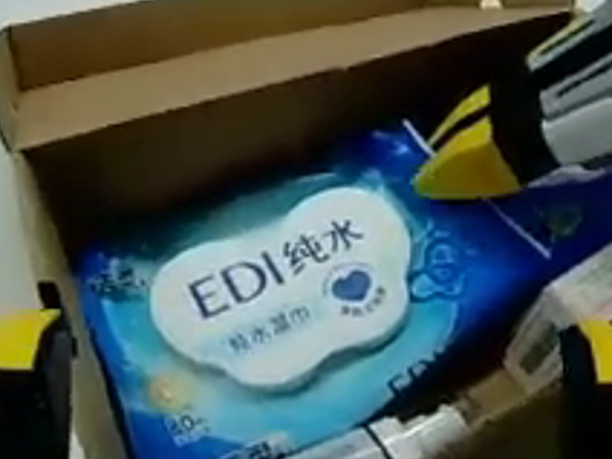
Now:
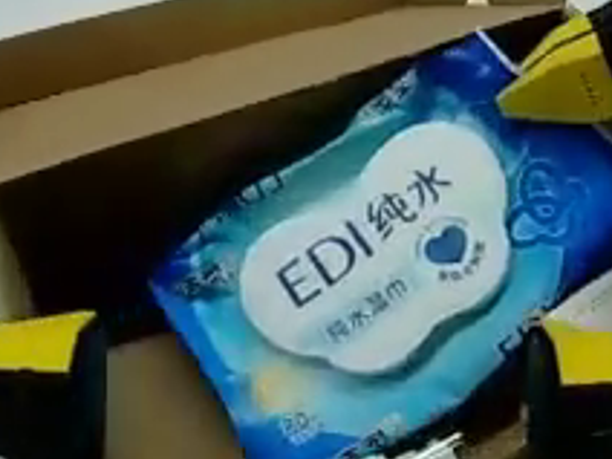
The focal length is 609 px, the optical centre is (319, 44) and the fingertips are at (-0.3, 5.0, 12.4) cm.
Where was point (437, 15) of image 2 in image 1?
[453, 15]
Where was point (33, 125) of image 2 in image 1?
[61, 102]
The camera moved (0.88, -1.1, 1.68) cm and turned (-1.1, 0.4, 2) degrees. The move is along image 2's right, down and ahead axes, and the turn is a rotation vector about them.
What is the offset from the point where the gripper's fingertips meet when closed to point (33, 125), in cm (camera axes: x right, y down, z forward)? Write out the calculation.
Same point in image 1: (61, 102)
Lens distortion: too large to triangulate
Depth by eye ≈ 26.5 cm
Right of the camera ≈ -13.6 cm
Down from the camera ≈ 3.8 cm
Offset = (right, down, depth) - fingertips = (-13.6, 3.8, 26.5) - (-0.3, 5.0, 12.4) = (-13.3, -1.2, 14.1) cm
Would closing now pinch that exact spot? no
